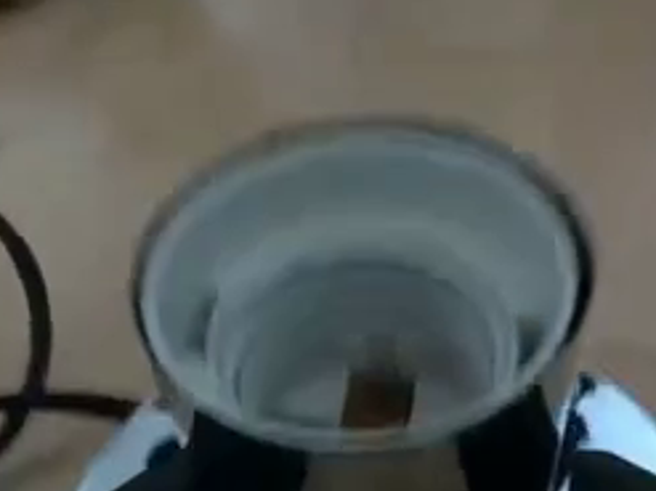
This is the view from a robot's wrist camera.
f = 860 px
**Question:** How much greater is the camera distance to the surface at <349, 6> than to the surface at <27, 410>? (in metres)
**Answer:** 0.105 metres

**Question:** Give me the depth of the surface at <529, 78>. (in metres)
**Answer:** 0.259 metres

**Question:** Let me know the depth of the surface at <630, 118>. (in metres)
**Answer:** 0.243 metres

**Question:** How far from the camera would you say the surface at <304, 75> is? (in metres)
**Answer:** 0.271 metres

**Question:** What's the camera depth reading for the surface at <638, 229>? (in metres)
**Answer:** 0.214 metres

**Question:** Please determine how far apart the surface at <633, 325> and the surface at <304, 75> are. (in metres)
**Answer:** 0.128 metres

